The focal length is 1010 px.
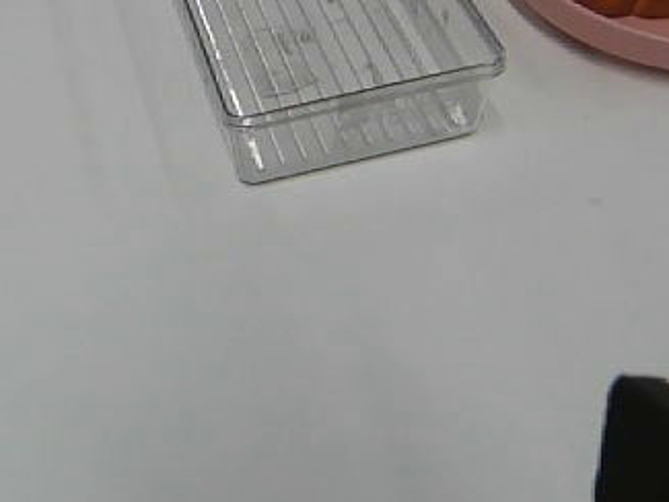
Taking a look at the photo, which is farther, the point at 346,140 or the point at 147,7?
the point at 147,7

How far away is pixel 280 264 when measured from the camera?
0.45 meters

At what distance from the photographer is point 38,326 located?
16.65 inches

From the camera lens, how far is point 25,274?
439 millimetres

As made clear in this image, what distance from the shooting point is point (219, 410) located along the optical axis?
15.83 inches

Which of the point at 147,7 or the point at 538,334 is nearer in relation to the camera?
the point at 538,334

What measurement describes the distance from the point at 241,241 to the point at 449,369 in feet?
0.35

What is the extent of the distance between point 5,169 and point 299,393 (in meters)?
0.18

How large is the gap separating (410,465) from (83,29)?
0.981 feet

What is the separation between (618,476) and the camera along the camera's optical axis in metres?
0.12

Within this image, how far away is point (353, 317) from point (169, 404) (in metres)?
0.09

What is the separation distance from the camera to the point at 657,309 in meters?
0.44

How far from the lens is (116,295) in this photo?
434mm

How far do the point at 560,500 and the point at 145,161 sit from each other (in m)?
0.24

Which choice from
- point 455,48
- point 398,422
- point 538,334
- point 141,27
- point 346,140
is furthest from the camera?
point 141,27

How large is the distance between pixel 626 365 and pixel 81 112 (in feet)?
0.92

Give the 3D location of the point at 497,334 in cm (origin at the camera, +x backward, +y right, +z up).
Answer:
(-42.9, 6.7, -3.4)

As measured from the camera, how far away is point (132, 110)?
1.652 feet

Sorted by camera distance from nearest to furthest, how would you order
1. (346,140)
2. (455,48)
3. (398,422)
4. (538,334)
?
1. (398,422)
2. (538,334)
3. (346,140)
4. (455,48)

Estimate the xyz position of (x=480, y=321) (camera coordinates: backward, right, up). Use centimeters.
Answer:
(-43.2, 6.0, -2.9)

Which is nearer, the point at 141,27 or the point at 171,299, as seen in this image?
the point at 171,299

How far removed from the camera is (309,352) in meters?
0.42

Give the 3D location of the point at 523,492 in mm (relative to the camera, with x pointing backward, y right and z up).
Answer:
(-386, 69, -88)
